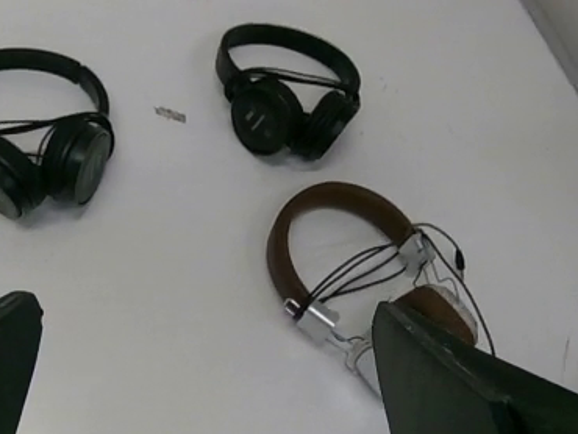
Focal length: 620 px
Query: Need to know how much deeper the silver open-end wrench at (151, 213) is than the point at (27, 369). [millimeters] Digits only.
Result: no silver open-end wrench in this image
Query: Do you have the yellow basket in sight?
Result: no
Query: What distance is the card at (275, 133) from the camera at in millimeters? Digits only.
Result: card not visible
